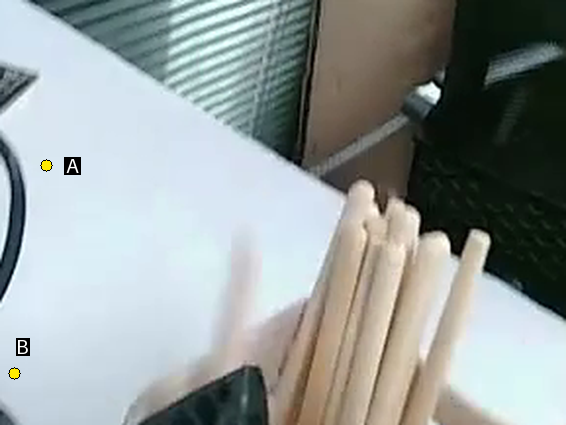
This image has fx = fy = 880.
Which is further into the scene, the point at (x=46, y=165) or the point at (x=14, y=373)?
the point at (x=46, y=165)
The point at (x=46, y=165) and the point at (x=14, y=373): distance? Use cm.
14.5 cm
